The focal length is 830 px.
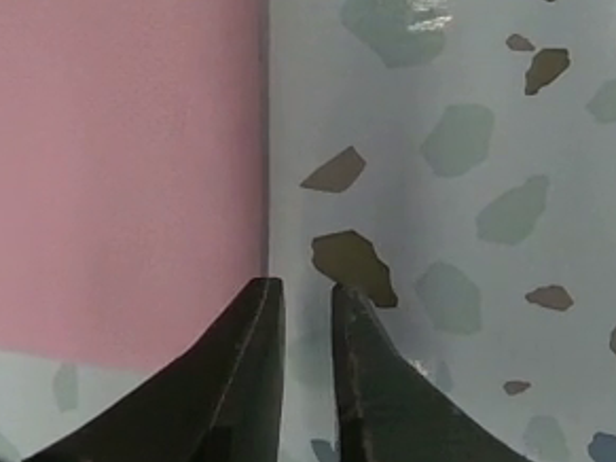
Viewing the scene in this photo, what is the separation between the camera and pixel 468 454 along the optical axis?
78 mm

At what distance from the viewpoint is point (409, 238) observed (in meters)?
0.16

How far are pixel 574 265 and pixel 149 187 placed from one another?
86mm

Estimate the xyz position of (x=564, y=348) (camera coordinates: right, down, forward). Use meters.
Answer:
(0.050, 0.023, 0.161)

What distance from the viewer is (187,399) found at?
9.4 cm

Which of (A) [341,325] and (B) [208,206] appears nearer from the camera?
(A) [341,325]

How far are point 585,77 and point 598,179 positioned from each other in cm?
1.9

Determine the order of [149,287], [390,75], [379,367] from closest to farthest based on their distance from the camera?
[379,367]
[390,75]
[149,287]

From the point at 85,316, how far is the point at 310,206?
57 millimetres

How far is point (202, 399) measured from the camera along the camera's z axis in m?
0.09

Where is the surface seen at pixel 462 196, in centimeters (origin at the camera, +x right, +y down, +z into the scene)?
(3.0, -0.7, 15.9)

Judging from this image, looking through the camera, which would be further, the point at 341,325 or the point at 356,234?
the point at 356,234

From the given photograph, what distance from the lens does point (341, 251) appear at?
168mm

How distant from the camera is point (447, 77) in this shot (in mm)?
154

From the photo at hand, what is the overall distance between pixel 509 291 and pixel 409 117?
0.128 ft

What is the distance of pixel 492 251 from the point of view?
0.16 meters

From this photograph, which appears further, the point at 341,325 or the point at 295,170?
the point at 295,170

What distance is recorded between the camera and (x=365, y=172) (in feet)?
0.53

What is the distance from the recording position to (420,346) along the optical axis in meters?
0.17

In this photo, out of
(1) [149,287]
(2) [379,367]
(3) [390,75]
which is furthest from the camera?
(1) [149,287]

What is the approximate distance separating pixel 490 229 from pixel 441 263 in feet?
0.04

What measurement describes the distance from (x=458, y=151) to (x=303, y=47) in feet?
0.12

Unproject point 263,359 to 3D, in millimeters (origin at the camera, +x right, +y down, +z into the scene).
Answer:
(-6, 17, 116)
